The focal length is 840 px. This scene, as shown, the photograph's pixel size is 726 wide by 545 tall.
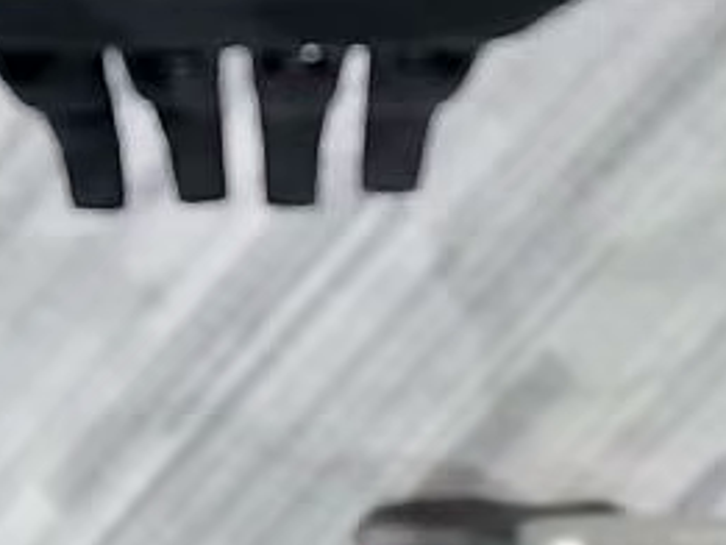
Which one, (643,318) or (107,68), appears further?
(643,318)

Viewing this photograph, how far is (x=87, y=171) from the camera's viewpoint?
140 millimetres

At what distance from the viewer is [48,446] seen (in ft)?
2.006

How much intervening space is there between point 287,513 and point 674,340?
0.291 metres

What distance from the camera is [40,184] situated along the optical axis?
0.604 metres

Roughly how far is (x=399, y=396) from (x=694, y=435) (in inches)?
7.71

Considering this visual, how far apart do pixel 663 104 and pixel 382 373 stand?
0.269m

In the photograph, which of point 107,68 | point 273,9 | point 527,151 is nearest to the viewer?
point 273,9

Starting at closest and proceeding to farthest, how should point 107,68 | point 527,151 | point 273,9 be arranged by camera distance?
point 273,9
point 107,68
point 527,151

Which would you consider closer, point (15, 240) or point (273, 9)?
point (273, 9)

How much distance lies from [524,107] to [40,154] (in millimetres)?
355

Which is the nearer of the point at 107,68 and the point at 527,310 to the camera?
the point at 107,68

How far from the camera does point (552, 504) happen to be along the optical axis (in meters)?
0.594

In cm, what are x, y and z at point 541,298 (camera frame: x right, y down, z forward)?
(12.1, 1.7, 59.7)

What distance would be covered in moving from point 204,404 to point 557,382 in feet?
0.811

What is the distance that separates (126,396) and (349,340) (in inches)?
6.66

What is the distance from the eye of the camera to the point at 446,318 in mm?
598

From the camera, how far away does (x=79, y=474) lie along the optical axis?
610 mm

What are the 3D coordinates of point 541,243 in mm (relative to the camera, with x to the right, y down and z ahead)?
(121, -21, 597)

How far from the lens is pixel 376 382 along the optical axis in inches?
23.62

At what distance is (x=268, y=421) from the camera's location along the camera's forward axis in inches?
23.71

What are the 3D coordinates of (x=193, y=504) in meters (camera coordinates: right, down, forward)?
(-0.123, 0.167, 0.606)

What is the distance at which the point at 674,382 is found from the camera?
1.964 feet
